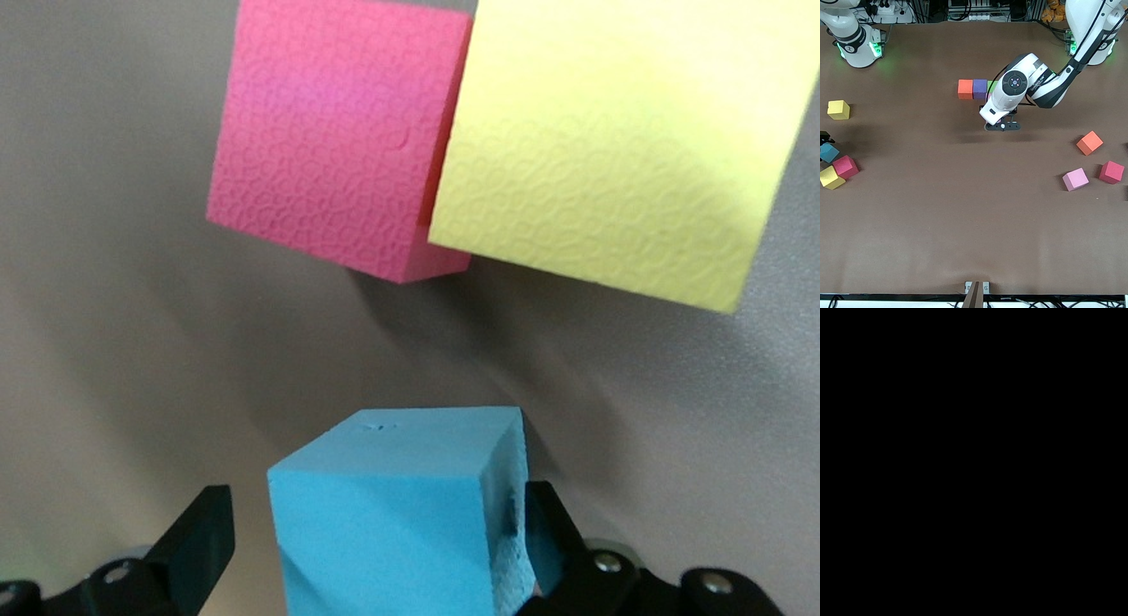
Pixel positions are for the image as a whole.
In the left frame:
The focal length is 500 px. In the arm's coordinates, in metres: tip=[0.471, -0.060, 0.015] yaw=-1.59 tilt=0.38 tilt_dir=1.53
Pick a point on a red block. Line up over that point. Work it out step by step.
Red block: at (333, 142)
Going straight down, the gripper lands at: (380, 490)
Gap right in the picture ≈ 0.008 m, after correcting for the viewing angle (in raw pixels, the point is left of the landing spot)
Gap up in the picture ≈ 0.104 m
Picture right, in the arm's axes = (cos(yaw), sin(yaw)) = (cos(-1.59), sin(-1.59)) = (-0.019, -1.000)
Picture up, in the arm's axes = (-sin(yaw), cos(yaw)) = (1.000, -0.019)
Move = gap right × picture right + gap up × picture up = 0.008 × (-0.019, -1.000) + 0.104 × (1.000, -0.019) = (0.104, -0.010) m
New position = tip + move = (0.471, -0.060) + (0.104, -0.010) = (0.575, -0.070) m
Length of the move = √(0.104² + (-0.010)²) = 0.104 m
Lined up to begin with (within 0.02 m)? 0.104 ≥ 0.02, so no
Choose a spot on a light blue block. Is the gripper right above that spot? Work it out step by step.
Light blue block: at (384, 515)
Going straight down, the gripper lands at: (380, 490)
Gap right in the picture ≈ 0.020 m
Gap up in the picture ≈ 0.015 m, after correcting for the viewing angle (in raw pixels, the point is below the landing spot)
Picture right, in the arm's axes = (cos(yaw), sin(yaw)) = (cos(-1.59), sin(-1.59)) = (-0.019, -1.000)
Picture up, in the arm's axes = (-sin(yaw), cos(yaw)) = (1.000, -0.019)
Move = gap right × picture right + gap up × picture up = 0.020 × (-0.019, -1.000) + 0.015 × (1.000, -0.019) = (0.015, -0.020) m
New position = tip + move = (0.471, -0.060) + (0.015, -0.020) = (0.486, -0.080) m
Length of the move = √(0.015² + (-0.020)²) = 0.025 m
Lined up (within 0.02 m)? 0.025 ≥ 0.02, so no
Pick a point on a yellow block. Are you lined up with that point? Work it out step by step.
Yellow block: at (615, 142)
Going straight down, the gripper lands at: (380, 490)
Gap right in the picture ≈ 0.069 m
Gap up in the picture ≈ 0.097 m
Picture right, in the arm's axes = (cos(yaw), sin(yaw)) = (cos(-1.59), sin(-1.59)) = (-0.019, -1.000)
Picture up, in the arm's axes = (-sin(yaw), cos(yaw)) = (1.000, -0.019)
Move = gap right × picture right + gap up × picture up = 0.069 × (-0.019, -1.000) + 0.097 × (1.000, -0.019) = (0.096, -0.071) m
New position = tip + move = (0.471, -0.060) + (0.096, -0.071) = (0.567, -0.131) m
Length of the move = √(0.096² + (-0.071)²) = 0.119 m
Lined up (within 0.02 m)? 0.119 ≥ 0.02, so no
